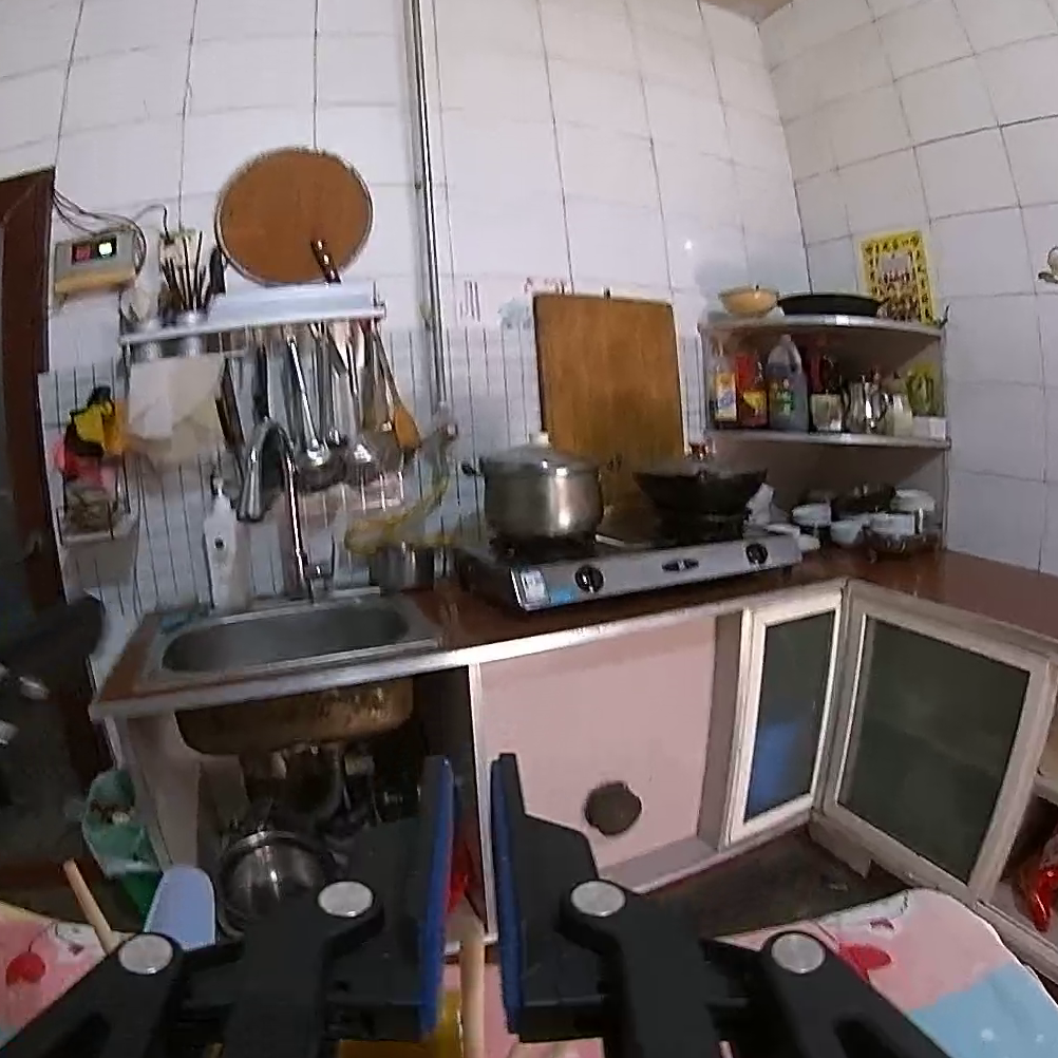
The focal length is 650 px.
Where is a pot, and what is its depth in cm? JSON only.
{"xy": [544, 495], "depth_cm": 123.1}
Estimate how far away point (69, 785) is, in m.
1.423
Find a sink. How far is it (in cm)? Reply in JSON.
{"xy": [284, 639], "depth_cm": 114.4}
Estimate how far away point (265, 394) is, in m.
1.327
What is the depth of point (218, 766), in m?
1.542
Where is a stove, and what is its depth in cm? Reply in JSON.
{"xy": [634, 559], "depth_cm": 120.8}
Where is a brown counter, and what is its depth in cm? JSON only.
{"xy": [1023, 599], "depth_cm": 103.6}
